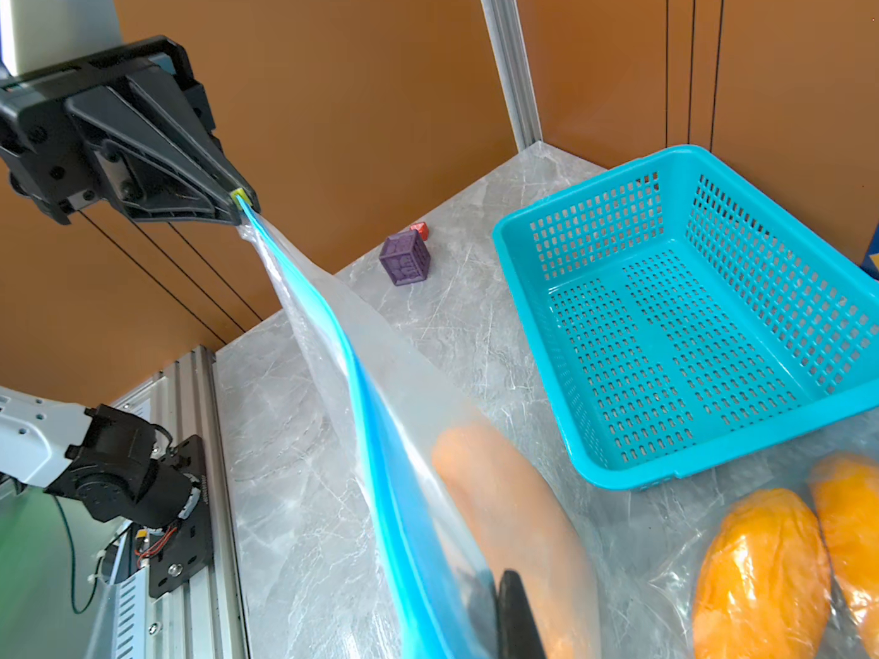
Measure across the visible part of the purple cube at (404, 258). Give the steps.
True size ≈ 7.4 cm
Endpoints: (395, 234), (414, 281)
Apparent size = sqrt((414 - 395)^2 + (281 - 234)^2) = 51 px
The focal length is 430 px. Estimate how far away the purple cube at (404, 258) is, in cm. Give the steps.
Distance = focal length * true size / apparent size = 430 * 7.4 / 51 = 62.4 cm
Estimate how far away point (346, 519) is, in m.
0.456
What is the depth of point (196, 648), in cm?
41.9
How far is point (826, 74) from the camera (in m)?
0.403
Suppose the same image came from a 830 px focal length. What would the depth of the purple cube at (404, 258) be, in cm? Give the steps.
Distance = focal length * true size / apparent size = 830 * 7.4 / 51 = 120.4 cm
